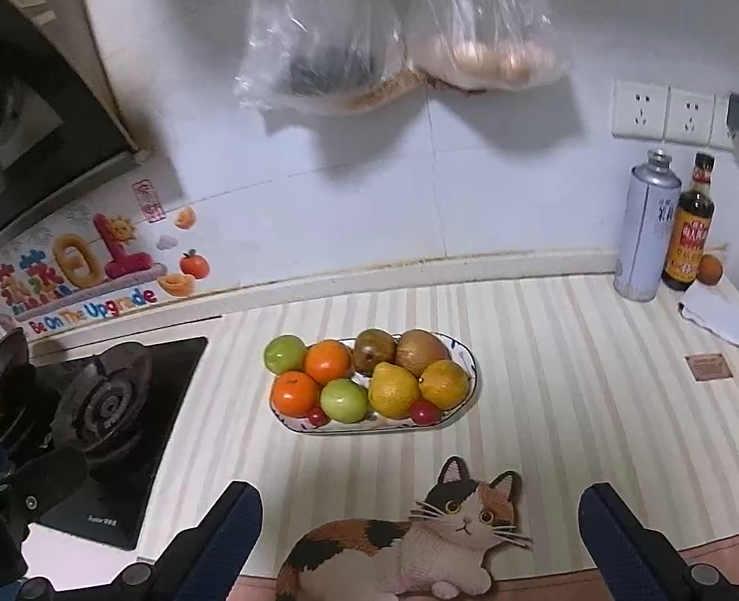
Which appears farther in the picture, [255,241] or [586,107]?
[255,241]

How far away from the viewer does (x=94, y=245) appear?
0.695 meters

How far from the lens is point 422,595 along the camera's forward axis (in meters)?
0.333

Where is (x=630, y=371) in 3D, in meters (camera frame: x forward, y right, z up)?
(0.483, 0.354, -0.086)

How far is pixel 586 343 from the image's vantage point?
0.539 m

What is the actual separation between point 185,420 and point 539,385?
526mm

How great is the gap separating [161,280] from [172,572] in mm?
782

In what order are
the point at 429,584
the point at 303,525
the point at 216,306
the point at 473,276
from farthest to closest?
the point at 216,306
the point at 473,276
the point at 303,525
the point at 429,584

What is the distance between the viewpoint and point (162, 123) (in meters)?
0.546

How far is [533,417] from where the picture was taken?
1.532 feet

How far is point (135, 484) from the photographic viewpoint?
0.507m

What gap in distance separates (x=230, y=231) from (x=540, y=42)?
54.0 cm

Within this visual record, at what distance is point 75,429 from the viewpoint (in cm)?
59.0

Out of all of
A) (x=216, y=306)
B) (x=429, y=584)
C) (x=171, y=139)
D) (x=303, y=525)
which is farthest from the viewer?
(x=216, y=306)

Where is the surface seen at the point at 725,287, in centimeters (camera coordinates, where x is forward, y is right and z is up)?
(55.8, 63.8, 5.6)

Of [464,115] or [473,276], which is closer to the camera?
[464,115]

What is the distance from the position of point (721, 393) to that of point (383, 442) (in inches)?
18.75

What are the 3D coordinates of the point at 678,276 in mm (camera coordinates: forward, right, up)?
(561, 511, 63)

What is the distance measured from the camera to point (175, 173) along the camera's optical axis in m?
0.604

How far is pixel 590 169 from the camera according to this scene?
1.797 ft

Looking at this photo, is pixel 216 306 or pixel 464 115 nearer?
pixel 464 115

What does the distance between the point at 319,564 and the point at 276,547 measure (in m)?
0.059

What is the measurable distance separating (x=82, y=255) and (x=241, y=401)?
491mm
